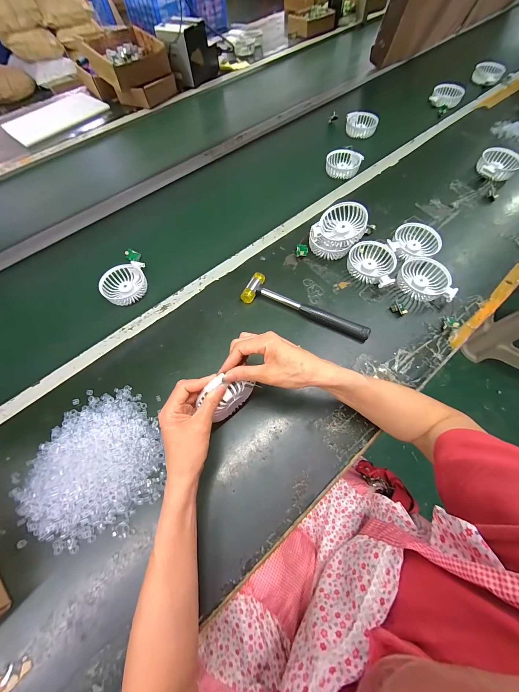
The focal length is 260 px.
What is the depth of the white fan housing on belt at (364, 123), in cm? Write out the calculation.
Edges: (345, 123), (378, 123)
True span: about 10.1 cm
Span in the image = 378 - 345 = 33 px
Distance from the camera = focal length * true span / span in the image = 260 * 10.1 / 33 = 79.6 cm
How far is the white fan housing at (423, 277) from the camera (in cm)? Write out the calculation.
Edges: (398, 287), (457, 288)
True span: about 11.4 cm
Span in the image = sqrt((457 - 398)^2 + (288 - 287)^2) = 59 px
Distance from the camera = focal length * true span / span in the image = 260 * 11.4 / 59 = 50.2 cm
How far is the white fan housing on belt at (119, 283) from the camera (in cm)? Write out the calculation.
Edges: (98, 283), (147, 283)
True span: about 10.4 cm
Span in the image = 147 - 98 = 49 px
Distance from the camera = focal length * true span / span in the image = 260 * 10.4 / 49 = 55.2 cm
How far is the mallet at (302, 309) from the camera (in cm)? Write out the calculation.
Edges: (247, 283), (363, 343)
True span: about 24.5 cm
Span in the image = sqrt((363 - 247)^2 + (343 - 283)^2) = 131 px
Distance from the camera = focal length * true span / span in the image = 260 * 24.5 / 131 = 48.6 cm
